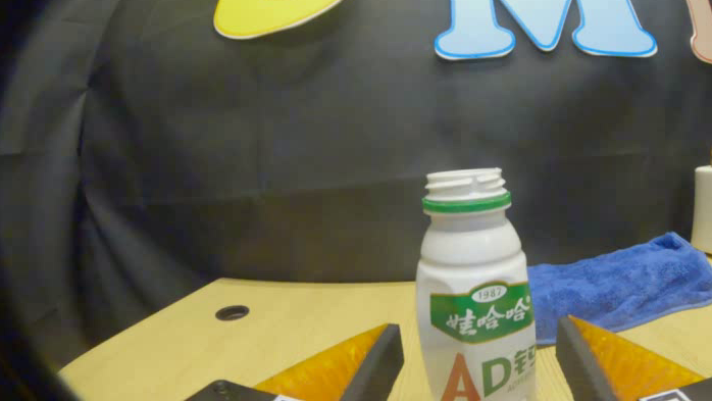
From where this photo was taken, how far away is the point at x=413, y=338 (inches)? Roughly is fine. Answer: 13in
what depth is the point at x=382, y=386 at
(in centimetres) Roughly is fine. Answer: 11cm
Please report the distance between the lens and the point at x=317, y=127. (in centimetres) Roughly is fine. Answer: 49cm
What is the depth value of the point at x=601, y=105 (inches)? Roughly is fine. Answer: 14in
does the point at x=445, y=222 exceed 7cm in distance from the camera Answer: Yes
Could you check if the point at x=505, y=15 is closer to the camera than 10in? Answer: No
